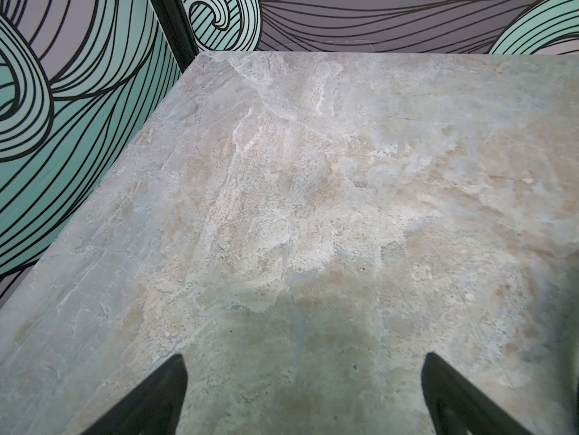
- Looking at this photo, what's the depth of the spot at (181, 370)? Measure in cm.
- 15.1 cm
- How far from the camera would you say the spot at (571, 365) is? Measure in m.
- 0.126 m
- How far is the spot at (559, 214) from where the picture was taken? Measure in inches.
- 6.9 in
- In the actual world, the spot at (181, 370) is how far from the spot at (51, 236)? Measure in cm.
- 22.3 cm
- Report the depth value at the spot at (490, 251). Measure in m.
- 0.167 m
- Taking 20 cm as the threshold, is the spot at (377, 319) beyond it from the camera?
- Nope
